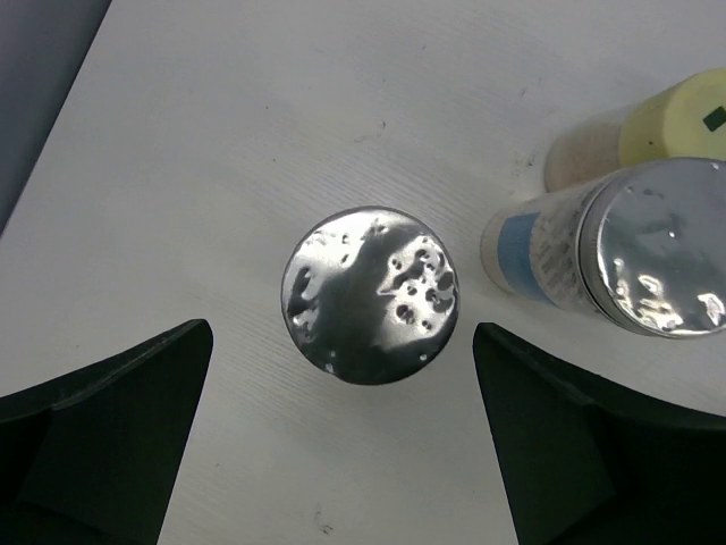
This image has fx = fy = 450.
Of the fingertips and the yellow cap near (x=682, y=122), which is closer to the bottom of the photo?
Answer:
The fingertips.
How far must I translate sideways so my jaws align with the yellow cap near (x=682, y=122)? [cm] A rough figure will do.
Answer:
13 cm right.
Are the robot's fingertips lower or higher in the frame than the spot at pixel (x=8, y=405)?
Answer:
Higher.
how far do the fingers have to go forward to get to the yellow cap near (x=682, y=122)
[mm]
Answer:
About 78 mm.
